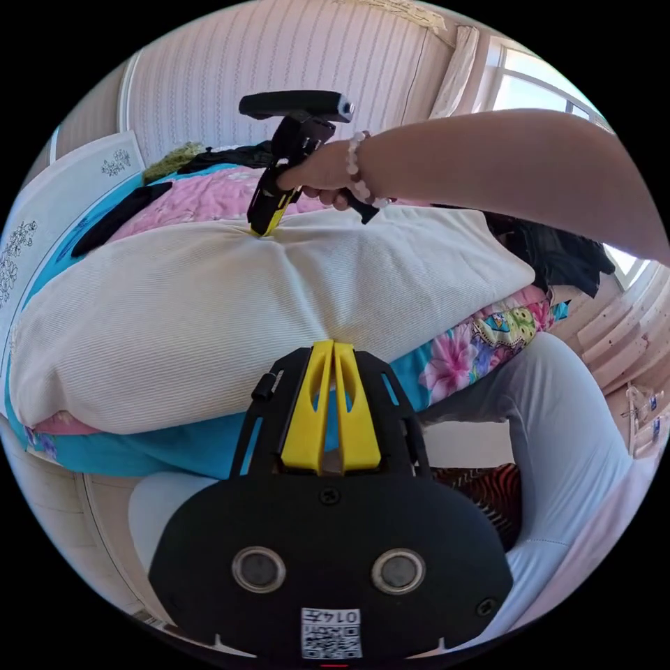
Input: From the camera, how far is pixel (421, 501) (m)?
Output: 0.043 m
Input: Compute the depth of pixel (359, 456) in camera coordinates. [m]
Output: 0.062 m
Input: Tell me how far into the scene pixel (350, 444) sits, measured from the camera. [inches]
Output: 2.6 in
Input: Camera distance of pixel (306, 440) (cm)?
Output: 6.7 cm
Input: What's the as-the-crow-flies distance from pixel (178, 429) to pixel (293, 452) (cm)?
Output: 14.2 cm
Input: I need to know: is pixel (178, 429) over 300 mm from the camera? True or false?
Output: false
